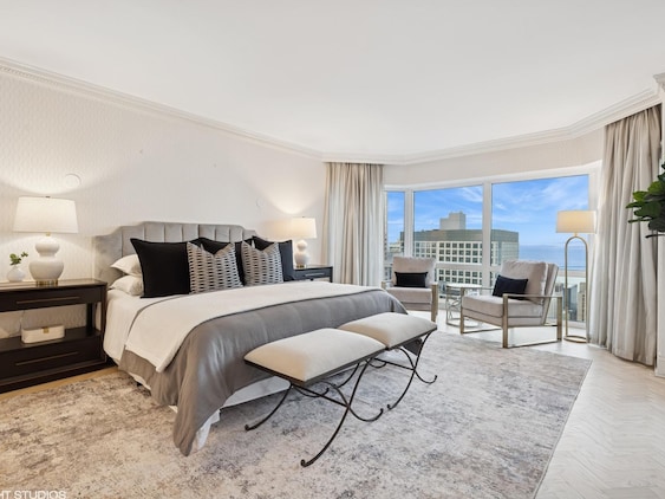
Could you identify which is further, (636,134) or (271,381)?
(636,134)

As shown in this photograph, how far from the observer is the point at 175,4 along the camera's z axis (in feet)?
7.49

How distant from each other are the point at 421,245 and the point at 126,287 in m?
4.56

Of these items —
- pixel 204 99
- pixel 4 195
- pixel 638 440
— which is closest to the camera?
pixel 638 440

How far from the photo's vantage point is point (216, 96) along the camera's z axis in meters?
3.71

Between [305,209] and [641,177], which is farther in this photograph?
[305,209]

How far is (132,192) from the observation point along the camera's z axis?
153 inches

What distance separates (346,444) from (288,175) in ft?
13.7

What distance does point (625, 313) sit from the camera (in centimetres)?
350

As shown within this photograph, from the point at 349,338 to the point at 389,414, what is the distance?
616 millimetres

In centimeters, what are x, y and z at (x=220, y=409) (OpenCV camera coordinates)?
(-69, 99, 227)

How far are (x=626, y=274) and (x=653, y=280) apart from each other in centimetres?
27

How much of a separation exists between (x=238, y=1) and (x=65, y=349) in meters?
2.93

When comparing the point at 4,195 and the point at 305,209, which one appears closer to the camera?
the point at 4,195

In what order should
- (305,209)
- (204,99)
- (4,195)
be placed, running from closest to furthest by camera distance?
(4,195) < (204,99) < (305,209)

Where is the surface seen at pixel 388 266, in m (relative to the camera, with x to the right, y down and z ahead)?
(1.01, 0.31, 6.46)

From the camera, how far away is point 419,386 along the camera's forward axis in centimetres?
283

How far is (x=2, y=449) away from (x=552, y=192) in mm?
6067

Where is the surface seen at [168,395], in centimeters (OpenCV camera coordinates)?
(-97, 87, 221)

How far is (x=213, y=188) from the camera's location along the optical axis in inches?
180

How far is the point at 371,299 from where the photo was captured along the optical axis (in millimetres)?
3271

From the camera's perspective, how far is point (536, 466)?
181cm

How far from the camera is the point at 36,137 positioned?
10.8 feet
